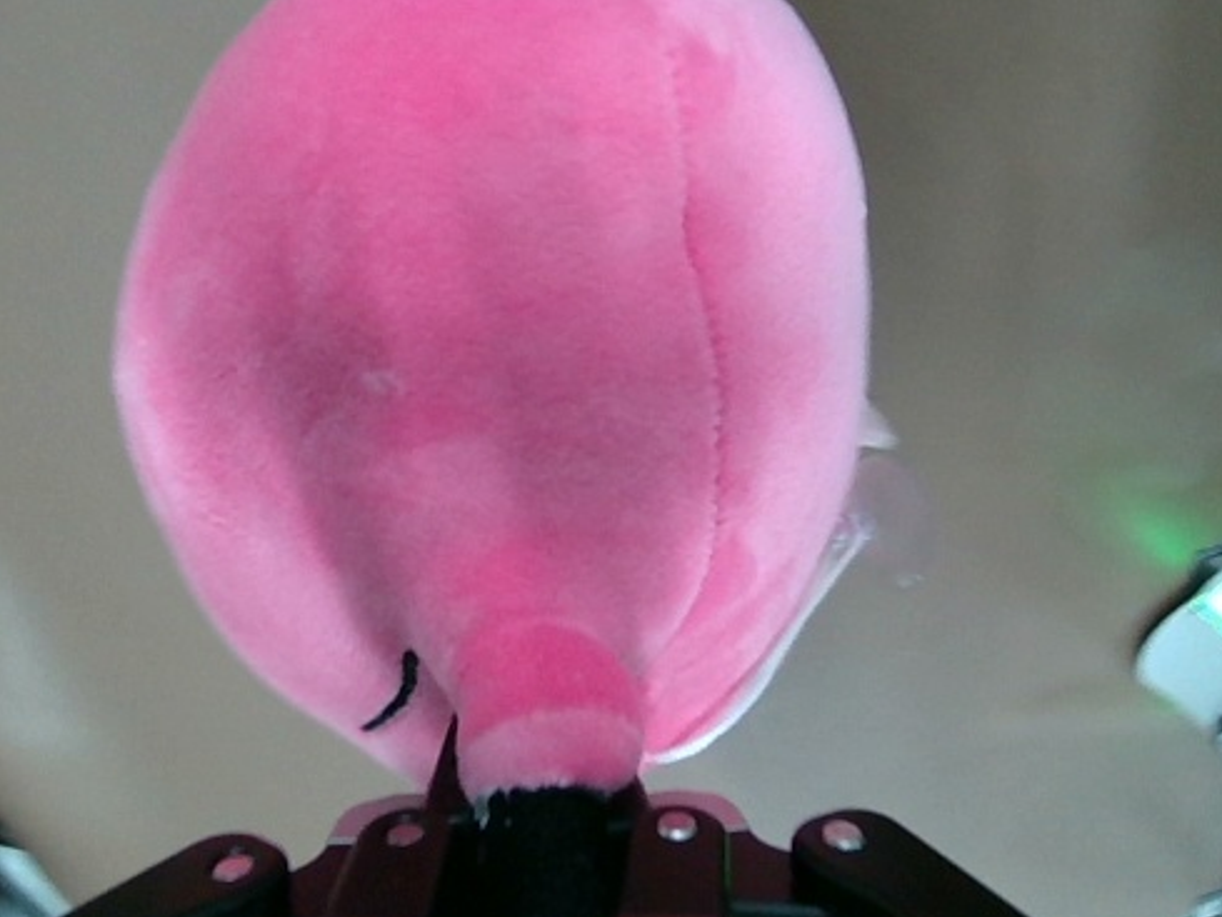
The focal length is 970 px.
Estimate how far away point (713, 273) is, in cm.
14.4
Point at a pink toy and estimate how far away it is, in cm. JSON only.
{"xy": [488, 368], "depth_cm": 14.2}
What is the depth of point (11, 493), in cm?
54.0
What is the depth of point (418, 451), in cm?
14.3
